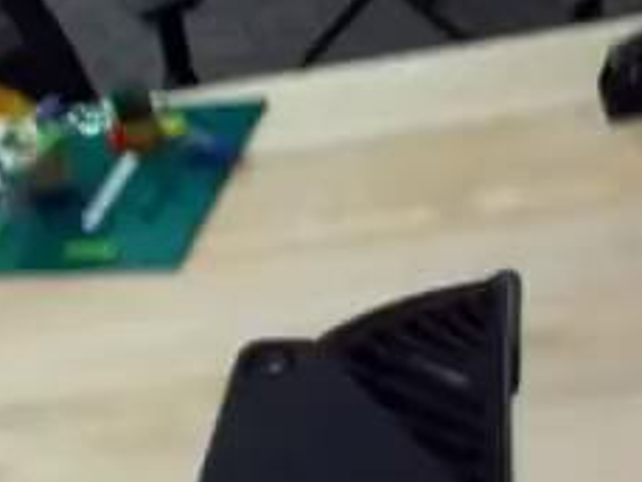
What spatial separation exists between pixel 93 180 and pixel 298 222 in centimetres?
14.7

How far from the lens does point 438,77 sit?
62.2 cm

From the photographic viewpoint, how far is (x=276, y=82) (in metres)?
0.672

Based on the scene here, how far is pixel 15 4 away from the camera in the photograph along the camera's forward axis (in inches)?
61.65

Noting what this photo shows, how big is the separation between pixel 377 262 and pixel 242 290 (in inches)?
2.77

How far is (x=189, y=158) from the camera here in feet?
2.086

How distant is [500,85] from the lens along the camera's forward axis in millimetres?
596

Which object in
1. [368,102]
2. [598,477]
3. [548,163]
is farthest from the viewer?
[368,102]

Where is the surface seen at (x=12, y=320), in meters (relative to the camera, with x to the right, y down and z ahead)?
(-0.157, 0.041, 0.579)

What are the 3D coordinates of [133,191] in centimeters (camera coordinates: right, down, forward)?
(-10.6, -2.9, 62.6)

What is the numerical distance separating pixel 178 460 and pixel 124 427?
0.126 feet

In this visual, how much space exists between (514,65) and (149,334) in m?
0.260

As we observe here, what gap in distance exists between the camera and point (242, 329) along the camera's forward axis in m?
0.520

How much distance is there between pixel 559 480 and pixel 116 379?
226 millimetres

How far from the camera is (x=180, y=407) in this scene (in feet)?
1.630

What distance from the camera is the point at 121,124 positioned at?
656mm

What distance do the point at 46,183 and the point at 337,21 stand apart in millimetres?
1588

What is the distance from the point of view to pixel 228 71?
2.371m

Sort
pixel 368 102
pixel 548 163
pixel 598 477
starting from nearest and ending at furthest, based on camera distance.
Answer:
1. pixel 598 477
2. pixel 548 163
3. pixel 368 102

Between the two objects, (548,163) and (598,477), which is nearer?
(598,477)

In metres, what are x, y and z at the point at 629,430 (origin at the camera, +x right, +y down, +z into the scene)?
(0.126, 0.078, 0.407)
